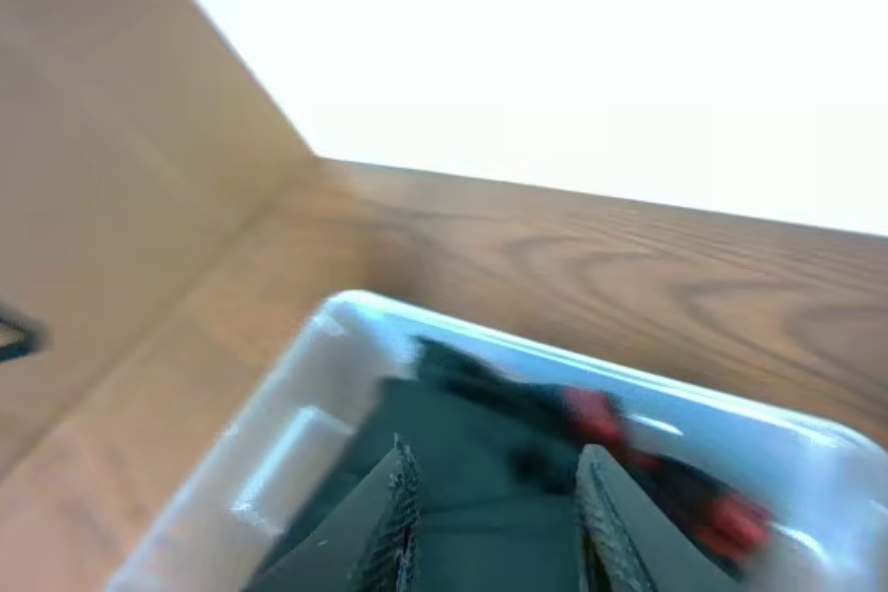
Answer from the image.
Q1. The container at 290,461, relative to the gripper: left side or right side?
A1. Left

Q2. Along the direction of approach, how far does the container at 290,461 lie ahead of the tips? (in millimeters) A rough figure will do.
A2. 248mm

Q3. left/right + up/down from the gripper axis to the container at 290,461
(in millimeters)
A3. Left: 162mm, then down: 218mm

